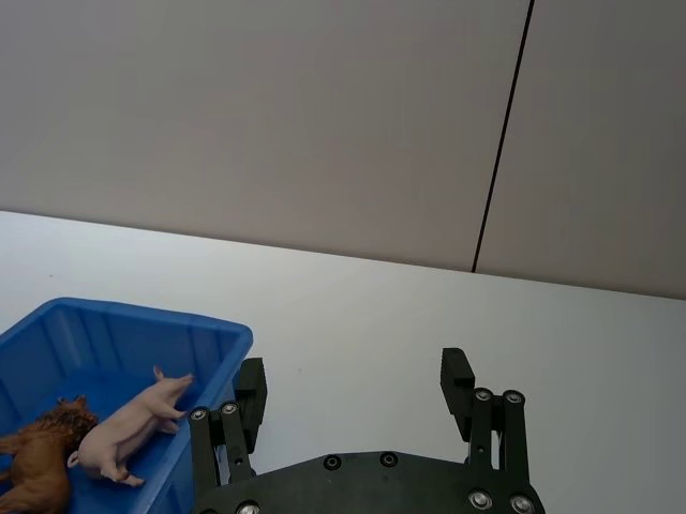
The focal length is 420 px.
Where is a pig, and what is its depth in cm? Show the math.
Position in the image: (103, 452)
Edge pixels: (101, 477), (167, 378)
Size in pixels = √((167 - 101)² + (477 - 378)²) = 119 px
Actual size ≈ 8.0 cm
Depth = focal length × actual size / size in pixels = 420 × 8.0 / 119 = 28.2 cm
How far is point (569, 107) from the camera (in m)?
0.426
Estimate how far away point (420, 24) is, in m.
0.420
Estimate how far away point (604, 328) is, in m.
0.451
